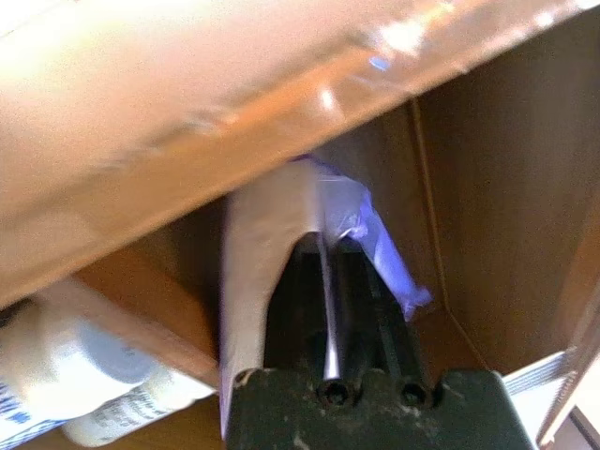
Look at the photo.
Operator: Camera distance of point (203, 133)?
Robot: 8.2 centimeters.
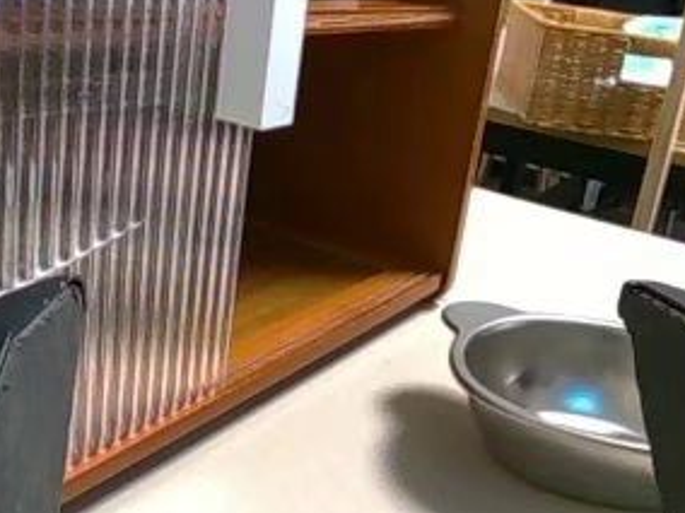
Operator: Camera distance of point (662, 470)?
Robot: 10.2 centimeters.
